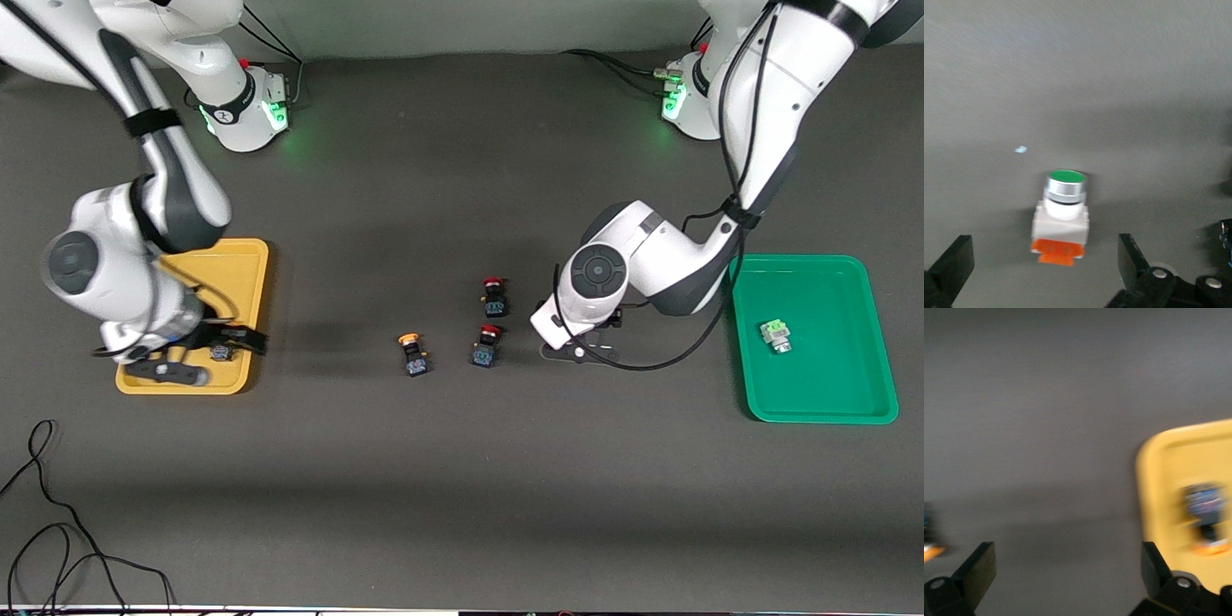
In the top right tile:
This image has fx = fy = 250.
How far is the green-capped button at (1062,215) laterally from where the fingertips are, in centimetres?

Right by 1.1 centimetres

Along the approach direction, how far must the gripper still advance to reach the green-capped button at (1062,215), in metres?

0.009 metres

